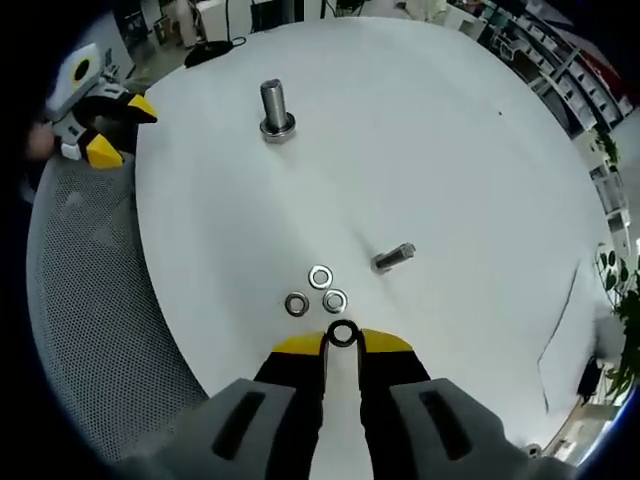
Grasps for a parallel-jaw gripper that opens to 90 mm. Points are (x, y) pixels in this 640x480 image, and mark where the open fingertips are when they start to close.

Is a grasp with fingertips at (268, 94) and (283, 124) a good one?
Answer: Yes

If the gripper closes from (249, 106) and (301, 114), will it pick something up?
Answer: Yes

